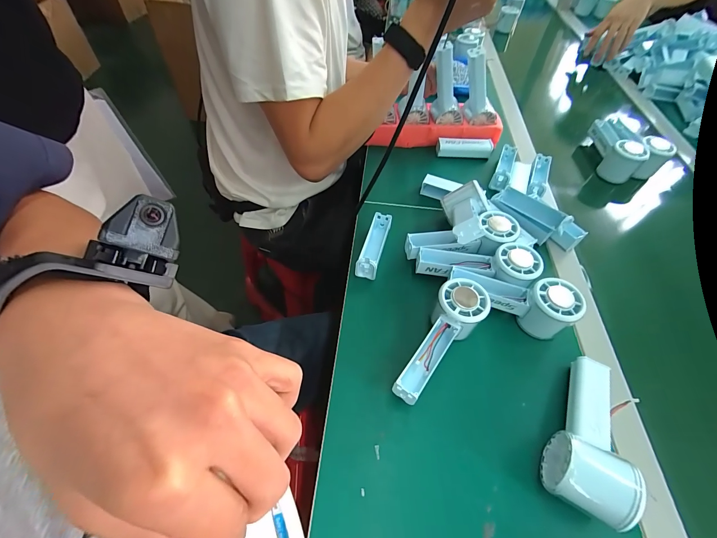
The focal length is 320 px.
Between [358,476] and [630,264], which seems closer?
[358,476]

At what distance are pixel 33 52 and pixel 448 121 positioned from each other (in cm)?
64.6

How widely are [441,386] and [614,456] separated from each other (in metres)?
0.16

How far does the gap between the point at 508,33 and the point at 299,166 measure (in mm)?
1074

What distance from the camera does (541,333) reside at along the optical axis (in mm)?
388

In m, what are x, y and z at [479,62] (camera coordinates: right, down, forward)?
(0.206, -0.352, 0.540)

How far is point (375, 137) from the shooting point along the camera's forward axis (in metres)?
0.62

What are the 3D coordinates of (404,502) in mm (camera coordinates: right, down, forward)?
(42, 217, 294)

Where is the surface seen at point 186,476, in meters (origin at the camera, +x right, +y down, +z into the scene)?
(-0.055, 0.066, 0.102)

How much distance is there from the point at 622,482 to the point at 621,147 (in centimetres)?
57.4

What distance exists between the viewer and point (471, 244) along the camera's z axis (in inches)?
17.27

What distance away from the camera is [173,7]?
1538 millimetres

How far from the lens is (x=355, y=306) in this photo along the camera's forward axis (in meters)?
0.42

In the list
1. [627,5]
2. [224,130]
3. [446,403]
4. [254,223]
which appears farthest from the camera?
[627,5]

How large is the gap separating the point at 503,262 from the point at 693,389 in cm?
89.6

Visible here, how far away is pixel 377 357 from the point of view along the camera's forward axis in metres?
0.38

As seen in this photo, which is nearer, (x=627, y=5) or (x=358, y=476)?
(x=358, y=476)

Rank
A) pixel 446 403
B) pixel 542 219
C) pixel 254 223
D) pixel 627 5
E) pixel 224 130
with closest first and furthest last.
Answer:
1. pixel 446 403
2. pixel 542 219
3. pixel 224 130
4. pixel 254 223
5. pixel 627 5

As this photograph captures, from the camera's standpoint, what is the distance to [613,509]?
0.840 feet

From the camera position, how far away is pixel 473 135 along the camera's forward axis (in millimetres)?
621

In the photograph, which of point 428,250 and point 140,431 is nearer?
point 140,431

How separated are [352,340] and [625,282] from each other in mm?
969

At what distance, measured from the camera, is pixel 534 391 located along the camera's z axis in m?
0.36
